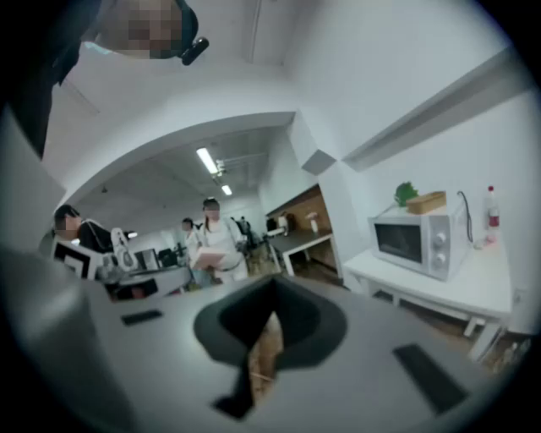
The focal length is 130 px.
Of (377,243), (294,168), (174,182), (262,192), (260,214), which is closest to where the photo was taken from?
(377,243)

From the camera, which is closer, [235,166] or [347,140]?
[347,140]

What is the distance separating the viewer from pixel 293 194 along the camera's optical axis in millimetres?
2384

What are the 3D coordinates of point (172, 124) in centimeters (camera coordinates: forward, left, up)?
(85.0, 93.3, 81.7)

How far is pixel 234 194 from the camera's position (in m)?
6.557

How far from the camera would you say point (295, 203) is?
9.159ft

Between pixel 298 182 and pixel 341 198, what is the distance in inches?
40.32

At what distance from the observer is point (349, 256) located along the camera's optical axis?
3.963ft

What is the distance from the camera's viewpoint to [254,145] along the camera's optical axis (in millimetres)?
3317

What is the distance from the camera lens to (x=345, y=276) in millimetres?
1333

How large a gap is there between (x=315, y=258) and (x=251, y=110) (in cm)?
269.6

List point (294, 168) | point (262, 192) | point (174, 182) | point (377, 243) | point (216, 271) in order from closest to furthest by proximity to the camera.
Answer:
point (377, 243)
point (216, 271)
point (294, 168)
point (174, 182)
point (262, 192)

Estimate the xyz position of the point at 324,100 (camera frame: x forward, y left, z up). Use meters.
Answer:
(0.880, -0.461, 1.021)

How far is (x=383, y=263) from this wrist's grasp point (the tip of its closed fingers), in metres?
0.752

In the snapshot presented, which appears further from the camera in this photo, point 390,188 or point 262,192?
point 262,192

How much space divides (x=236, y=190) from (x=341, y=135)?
6259 mm

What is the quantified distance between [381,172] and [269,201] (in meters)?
3.958

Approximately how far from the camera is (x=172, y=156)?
2.626m

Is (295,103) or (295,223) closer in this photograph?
(295,103)

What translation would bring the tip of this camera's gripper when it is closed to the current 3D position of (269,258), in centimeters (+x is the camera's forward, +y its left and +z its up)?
(360.8, 11.8, -133.7)

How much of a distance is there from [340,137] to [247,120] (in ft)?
2.909

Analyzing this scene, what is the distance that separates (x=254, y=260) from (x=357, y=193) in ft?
13.188

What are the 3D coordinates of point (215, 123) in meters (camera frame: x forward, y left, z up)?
(0.988, 0.538, 0.833)

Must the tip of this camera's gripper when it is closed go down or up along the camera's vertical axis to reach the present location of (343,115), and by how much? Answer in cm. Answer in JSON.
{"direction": "up", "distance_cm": 82.7}

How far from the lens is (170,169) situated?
3125 millimetres

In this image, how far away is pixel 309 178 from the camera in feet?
5.554

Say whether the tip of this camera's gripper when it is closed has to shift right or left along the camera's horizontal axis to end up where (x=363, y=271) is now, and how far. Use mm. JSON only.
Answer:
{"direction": "right", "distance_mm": 480}
